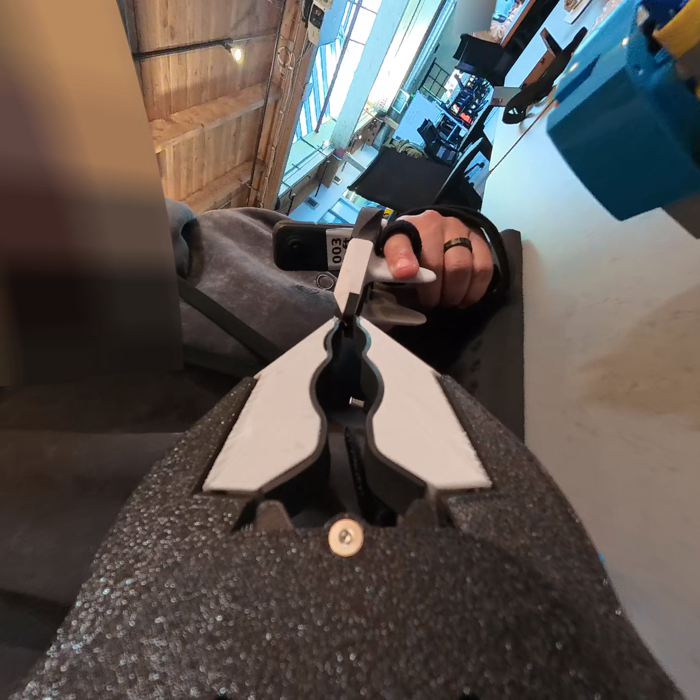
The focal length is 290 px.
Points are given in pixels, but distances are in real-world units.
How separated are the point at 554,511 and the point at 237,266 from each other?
308 millimetres

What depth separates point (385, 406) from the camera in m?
0.08

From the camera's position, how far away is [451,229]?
8.99 inches

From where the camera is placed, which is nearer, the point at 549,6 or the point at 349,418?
the point at 349,418

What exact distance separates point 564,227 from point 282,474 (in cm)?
31.6

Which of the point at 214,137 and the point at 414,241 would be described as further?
the point at 214,137

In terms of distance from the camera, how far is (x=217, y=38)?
3.30 meters

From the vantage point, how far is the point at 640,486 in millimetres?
116

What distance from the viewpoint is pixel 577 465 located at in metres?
0.14

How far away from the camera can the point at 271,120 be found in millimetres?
4798

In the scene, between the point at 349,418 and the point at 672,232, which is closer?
the point at 672,232

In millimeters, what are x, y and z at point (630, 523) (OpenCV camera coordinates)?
(108, 67, 113)

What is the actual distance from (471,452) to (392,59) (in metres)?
6.94

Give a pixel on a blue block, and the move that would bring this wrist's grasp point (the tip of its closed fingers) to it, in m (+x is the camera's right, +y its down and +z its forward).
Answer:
(625,132), offset (0.078, -0.046, -0.070)

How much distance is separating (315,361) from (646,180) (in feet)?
0.38

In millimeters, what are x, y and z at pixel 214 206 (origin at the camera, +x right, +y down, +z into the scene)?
(-2155, -2277, 4661)

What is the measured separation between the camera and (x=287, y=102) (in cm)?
451.7

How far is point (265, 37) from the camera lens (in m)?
3.92
